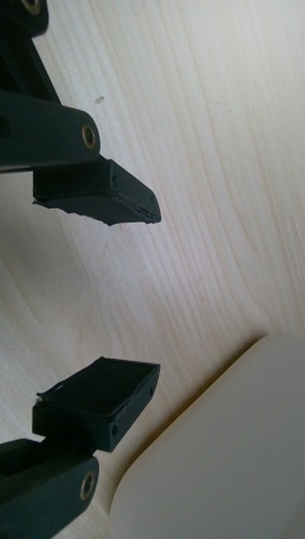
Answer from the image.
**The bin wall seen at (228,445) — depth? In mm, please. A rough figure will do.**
131mm.

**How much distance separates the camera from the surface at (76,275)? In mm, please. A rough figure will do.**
131mm.

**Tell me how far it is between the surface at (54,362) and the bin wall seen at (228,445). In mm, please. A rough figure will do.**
92mm.

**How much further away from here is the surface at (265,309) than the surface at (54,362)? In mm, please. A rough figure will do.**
77mm.

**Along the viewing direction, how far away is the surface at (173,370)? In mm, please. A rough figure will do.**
166mm.

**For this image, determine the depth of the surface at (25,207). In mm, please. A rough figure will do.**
117mm.

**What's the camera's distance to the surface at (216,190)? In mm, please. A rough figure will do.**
172mm.

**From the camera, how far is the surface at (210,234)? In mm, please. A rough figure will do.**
172mm.

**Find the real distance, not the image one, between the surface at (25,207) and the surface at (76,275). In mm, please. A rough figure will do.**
37mm.

